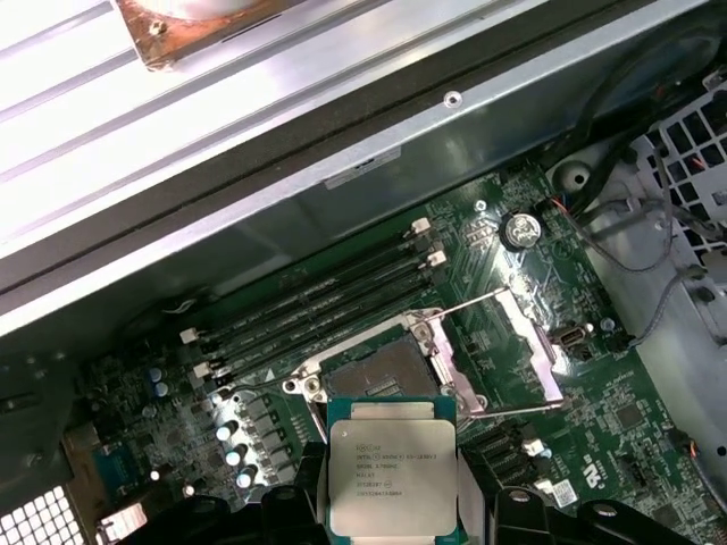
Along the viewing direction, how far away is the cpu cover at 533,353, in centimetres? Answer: Around 20.9 centimetres
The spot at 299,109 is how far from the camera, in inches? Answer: Around 11.7 inches
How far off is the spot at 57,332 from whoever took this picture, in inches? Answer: Around 7.2 inches
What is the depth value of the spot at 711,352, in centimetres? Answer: Around 27.2 centimetres
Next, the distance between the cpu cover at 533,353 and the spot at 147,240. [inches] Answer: Around 6.7 inches
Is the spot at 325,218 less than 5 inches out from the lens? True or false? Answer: False
